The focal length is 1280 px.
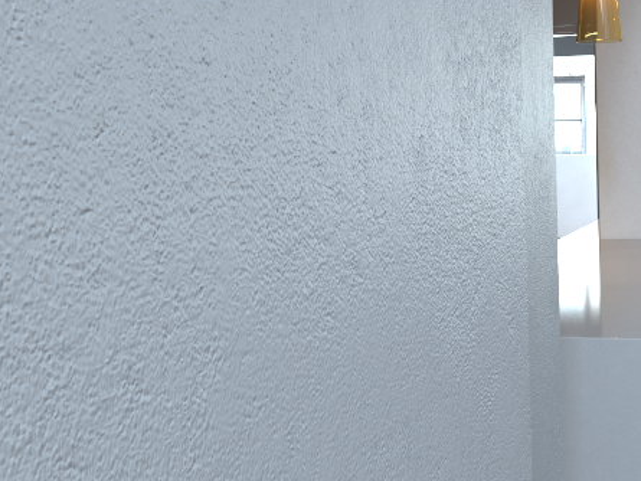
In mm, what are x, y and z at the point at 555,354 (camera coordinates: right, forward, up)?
(270, 1461, -132)

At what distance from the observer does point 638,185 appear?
17.3ft

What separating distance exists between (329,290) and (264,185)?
0.07 meters

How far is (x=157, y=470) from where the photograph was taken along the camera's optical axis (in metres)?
0.34

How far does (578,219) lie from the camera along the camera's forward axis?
15997mm

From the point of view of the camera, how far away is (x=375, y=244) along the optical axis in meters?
0.51

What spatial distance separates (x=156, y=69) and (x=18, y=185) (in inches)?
2.8

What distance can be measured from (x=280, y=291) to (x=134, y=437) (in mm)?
102

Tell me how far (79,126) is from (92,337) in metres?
0.05

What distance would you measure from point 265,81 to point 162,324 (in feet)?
0.33

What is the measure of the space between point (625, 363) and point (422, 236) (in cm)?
226

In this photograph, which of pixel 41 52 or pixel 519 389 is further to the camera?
pixel 519 389

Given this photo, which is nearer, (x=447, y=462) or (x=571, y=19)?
(x=447, y=462)

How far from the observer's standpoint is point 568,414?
9.15 feet

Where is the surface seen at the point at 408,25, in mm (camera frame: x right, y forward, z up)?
(38, 556, 94)

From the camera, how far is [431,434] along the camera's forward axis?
0.59 meters

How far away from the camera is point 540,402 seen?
138 centimetres

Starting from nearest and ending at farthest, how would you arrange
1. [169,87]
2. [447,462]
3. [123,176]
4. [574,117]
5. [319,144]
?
[123,176] < [169,87] < [319,144] < [447,462] < [574,117]

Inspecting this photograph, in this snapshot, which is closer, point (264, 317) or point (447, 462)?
point (264, 317)

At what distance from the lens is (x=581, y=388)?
2774 millimetres

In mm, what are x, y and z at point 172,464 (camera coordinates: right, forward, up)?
(-39, 347, -59)

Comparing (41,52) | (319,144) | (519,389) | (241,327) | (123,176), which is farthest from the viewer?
(519,389)

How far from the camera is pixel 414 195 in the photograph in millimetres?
563
